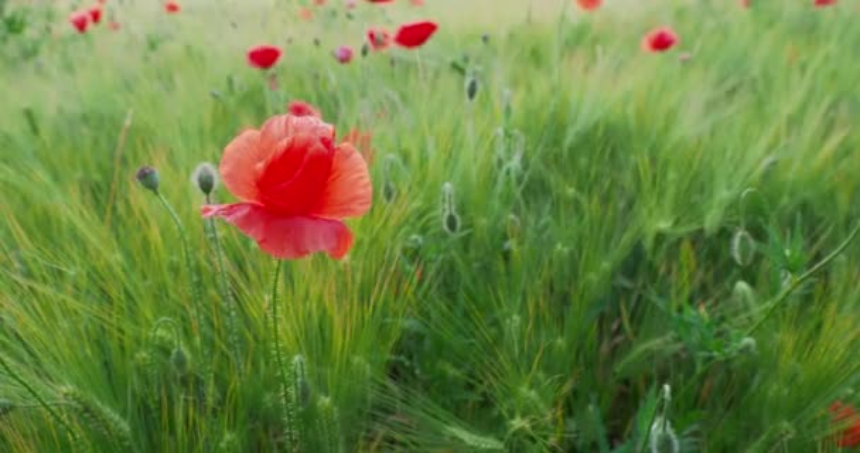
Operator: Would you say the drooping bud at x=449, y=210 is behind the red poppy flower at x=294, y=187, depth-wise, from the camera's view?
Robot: Yep.
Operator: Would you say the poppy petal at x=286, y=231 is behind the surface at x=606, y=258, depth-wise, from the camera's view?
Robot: Nope.
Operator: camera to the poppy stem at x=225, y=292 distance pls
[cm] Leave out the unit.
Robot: 65
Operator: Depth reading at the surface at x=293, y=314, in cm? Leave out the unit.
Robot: 65
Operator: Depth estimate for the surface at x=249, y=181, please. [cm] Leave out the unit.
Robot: 59
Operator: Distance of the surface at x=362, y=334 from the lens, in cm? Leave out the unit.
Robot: 67
